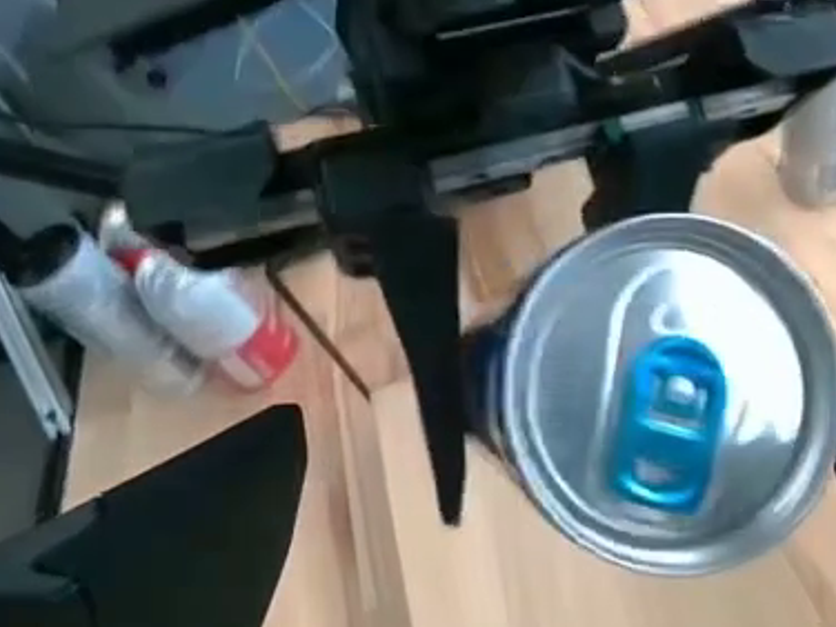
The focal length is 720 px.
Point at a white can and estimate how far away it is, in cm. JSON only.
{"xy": [74, 285], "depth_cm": 47.0}
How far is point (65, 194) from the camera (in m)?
0.564
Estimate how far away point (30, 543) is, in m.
0.064
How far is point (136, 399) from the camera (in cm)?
59.3
